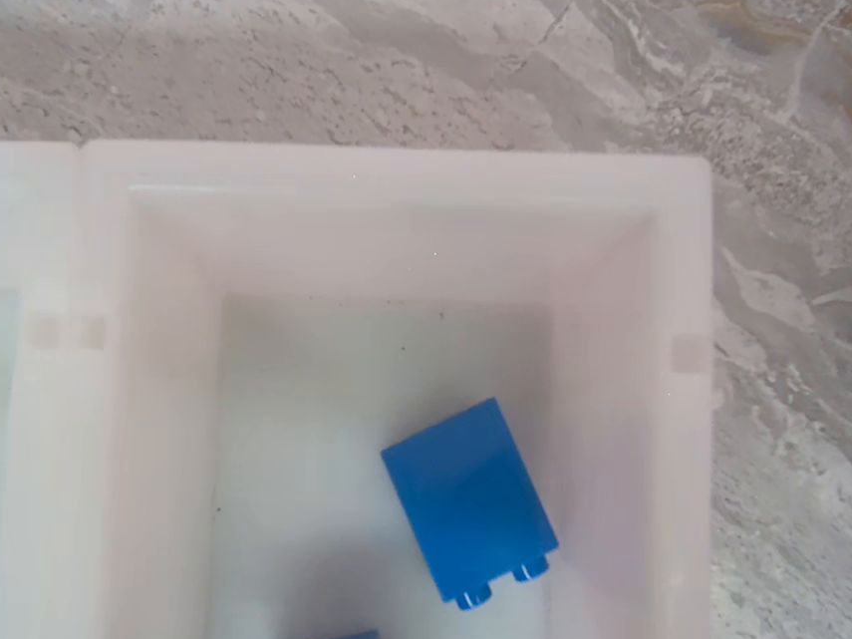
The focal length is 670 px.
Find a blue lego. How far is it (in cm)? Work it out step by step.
Position in the image: (461, 479)
Edge pixels: (436, 425), (502, 575)
Apparent size = sqrt((502 - 436)**2 + (575 - 425)**2) = 164 px
Actual size ~ 3.8 cm
Distance from the camera = focal length * actual size / apparent size = 670 * 3.8 / 164 = 15.5 cm
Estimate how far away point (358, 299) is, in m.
0.201
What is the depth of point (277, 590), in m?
0.197
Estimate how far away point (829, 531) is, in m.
0.195
